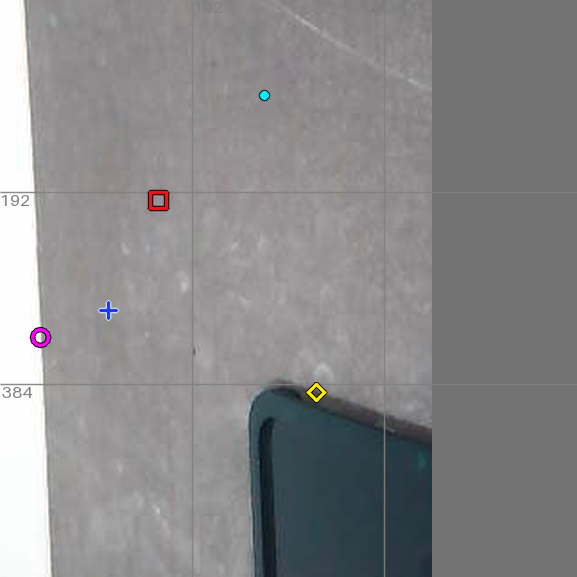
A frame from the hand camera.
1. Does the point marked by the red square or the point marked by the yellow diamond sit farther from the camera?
The point marked by the red square is deeper.
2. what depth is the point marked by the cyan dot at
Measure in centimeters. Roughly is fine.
The camera is 38 cm from the point marked by the cyan dot.
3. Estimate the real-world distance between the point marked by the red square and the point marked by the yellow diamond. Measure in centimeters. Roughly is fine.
Around 18 cm.
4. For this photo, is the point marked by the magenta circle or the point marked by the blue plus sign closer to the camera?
Should be the point marked by the blue plus sign.
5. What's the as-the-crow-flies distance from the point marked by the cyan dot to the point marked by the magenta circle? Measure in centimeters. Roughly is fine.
I get 40 cm.
